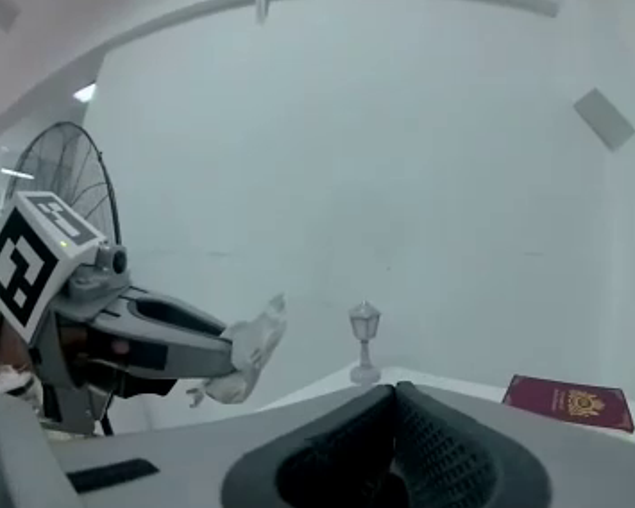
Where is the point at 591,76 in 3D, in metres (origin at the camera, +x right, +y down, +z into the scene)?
(1.071, -0.760, 0.609)

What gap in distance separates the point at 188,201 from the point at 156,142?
357mm

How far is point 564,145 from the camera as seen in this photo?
0.688m

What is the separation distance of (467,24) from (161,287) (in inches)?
66.03

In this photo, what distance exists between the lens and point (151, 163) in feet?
3.770

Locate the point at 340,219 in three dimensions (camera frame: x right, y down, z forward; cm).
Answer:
(7.7, -11.9, 92.1)

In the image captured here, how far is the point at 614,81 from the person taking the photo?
1.677 feet

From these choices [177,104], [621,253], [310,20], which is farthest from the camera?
[177,104]

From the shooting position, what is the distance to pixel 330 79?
928mm

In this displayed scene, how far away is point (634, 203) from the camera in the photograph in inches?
20.79

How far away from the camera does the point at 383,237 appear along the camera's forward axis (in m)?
0.883

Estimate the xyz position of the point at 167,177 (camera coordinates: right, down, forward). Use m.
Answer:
(-0.650, -0.311, 1.121)

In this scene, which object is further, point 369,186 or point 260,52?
point 260,52

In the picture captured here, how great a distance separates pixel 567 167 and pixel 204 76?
5.094 feet

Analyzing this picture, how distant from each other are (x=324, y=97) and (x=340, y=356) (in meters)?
0.948

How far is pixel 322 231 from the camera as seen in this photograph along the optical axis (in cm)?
93.9

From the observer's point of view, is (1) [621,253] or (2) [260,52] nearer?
(1) [621,253]

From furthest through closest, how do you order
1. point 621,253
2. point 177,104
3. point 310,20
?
point 177,104 > point 310,20 > point 621,253

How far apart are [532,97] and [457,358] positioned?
1.040m

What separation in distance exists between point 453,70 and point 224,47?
99.7 cm

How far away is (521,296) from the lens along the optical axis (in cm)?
75.2

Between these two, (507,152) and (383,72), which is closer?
(507,152)

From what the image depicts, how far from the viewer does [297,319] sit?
0.971 meters
